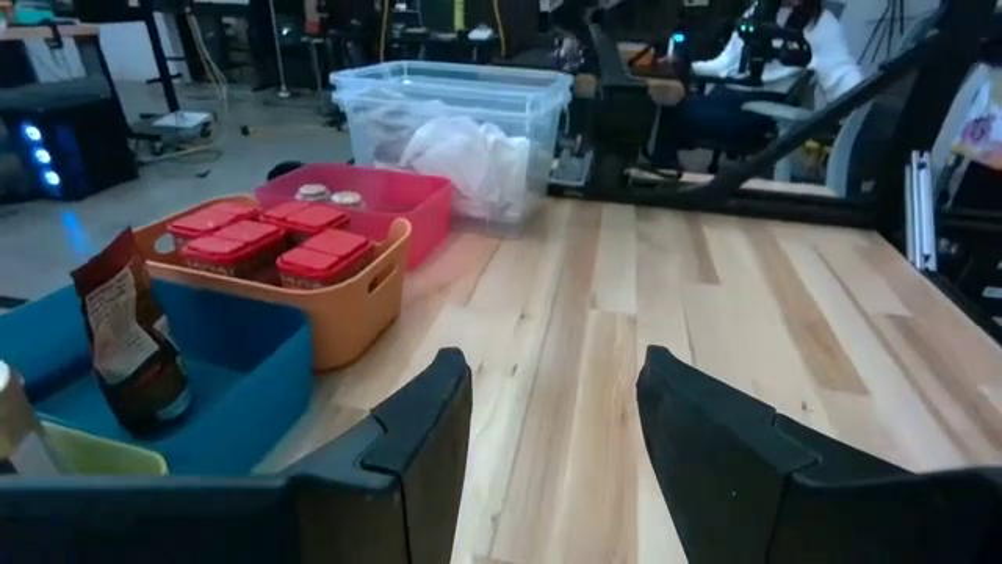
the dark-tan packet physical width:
4.8 cm
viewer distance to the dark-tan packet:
30.3 cm
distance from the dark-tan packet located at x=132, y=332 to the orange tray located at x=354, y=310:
13.6 cm
